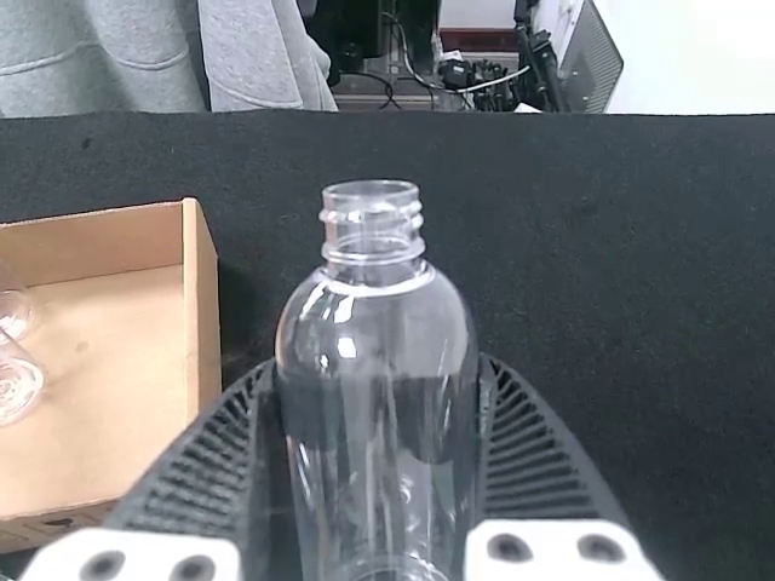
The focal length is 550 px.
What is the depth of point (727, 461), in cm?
26.3
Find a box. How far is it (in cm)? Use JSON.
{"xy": [122, 281], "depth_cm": 33.4}
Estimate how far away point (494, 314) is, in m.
0.31
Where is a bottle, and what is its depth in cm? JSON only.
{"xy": [375, 345], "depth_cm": 12.4}
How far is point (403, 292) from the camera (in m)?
0.13
